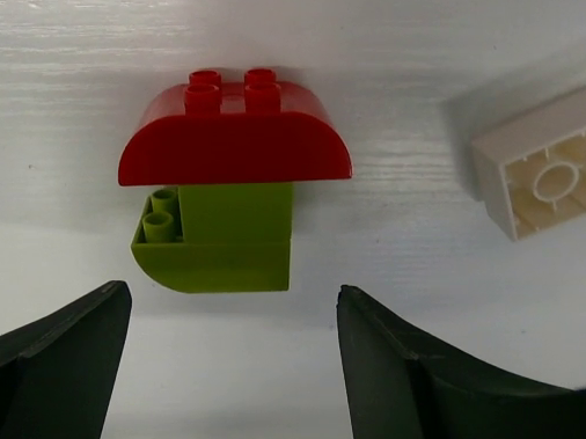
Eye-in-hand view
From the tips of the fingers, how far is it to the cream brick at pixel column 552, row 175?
10.6 centimetres
